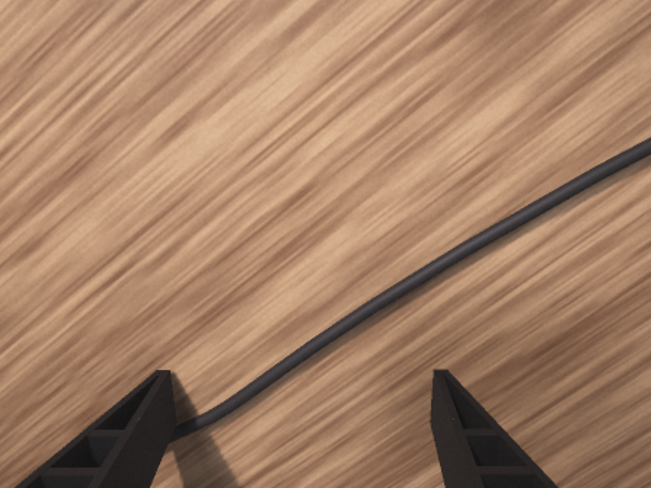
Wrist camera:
**Question:** Depth to the point at 184,235, please. Measure in centimetres.
**Answer:** Approx. 12.0 cm.

**Question:** Compute the depth of the point at 238,194 in camera coordinates. Measure in centimetres.
**Answer:** Approx. 11.7 cm.

**Question:** What's the depth to the point at 76,42? Measure in centimetres.
**Answer:** Approx. 10.7 cm.

**Question:** Estimate the camera's range to the point at 599,133. Measure in centimetres.
**Answer:** Approx. 11.1 cm.

**Question:** Could you estimate how far the point at 449,9 is from the camera? Measure in centimetres.
**Answer:** Approx. 10.3 cm.

